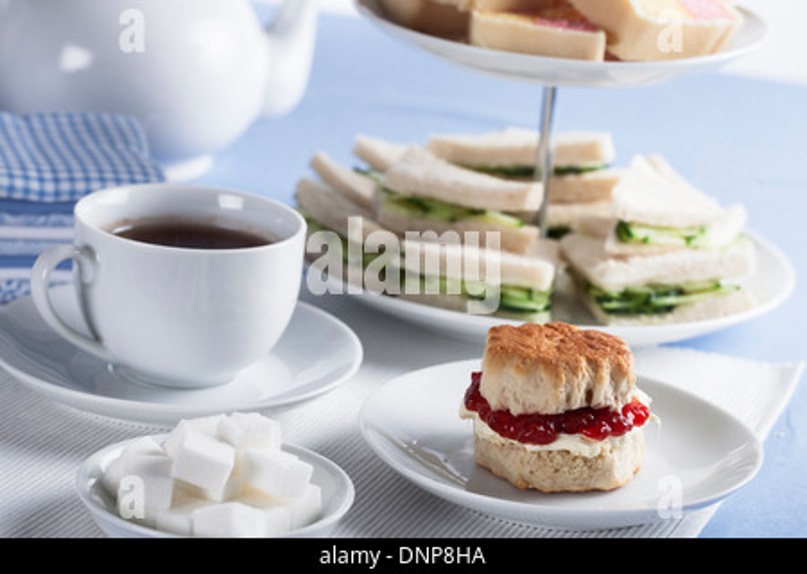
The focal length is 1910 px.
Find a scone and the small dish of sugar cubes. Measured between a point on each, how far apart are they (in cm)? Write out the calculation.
Scone: pixel (556, 408), depth ≈ 73.6 cm
Small dish of sugar cubes: pixel (214, 485), depth ≈ 67.5 cm
Gap across the image ≈ 12.8 cm
Depth gap = 73.6 - 67.5 = 6.1 cm
Distance = √(gap across the image² + depth gap²) = √(12.8² + 6.1²) = 14.2 cm
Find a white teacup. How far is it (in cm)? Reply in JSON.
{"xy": [178, 282], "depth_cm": 76.8}
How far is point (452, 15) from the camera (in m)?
0.98
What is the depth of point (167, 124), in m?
1.11
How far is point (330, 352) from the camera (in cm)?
83.9
